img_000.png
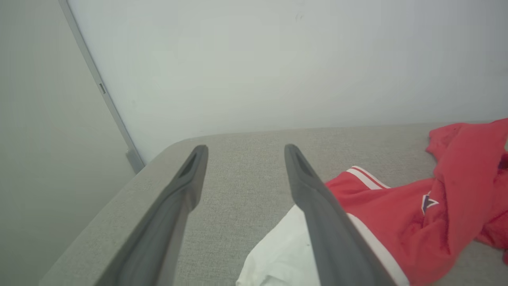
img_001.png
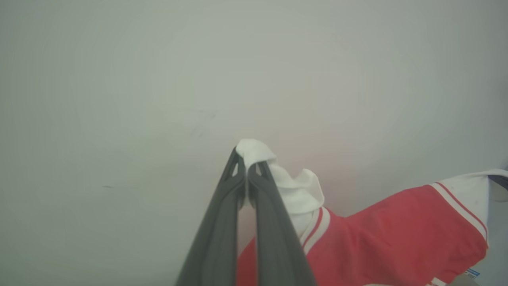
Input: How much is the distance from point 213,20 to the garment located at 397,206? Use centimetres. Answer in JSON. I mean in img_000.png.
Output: {"value_cm": 60.7}
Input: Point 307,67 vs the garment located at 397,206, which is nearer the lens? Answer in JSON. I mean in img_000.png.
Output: {"value": "garment located at 397,206"}
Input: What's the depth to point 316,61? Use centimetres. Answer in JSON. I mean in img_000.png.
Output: {"value_cm": 55.6}
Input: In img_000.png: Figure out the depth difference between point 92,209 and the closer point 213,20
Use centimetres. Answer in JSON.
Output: {"value_cm": 10.3}
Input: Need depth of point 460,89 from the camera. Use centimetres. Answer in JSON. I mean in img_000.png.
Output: {"value_cm": 51.2}
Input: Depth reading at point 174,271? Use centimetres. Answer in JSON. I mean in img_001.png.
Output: {"value_cm": 36.5}
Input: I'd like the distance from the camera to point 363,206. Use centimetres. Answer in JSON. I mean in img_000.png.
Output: {"value_cm": 22.3}
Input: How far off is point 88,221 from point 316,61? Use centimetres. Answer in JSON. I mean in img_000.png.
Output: {"value_cm": 91.3}
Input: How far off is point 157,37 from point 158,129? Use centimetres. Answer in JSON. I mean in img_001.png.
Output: {"value_cm": 11.3}
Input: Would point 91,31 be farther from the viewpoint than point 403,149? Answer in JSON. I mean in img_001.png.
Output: {"value": false}
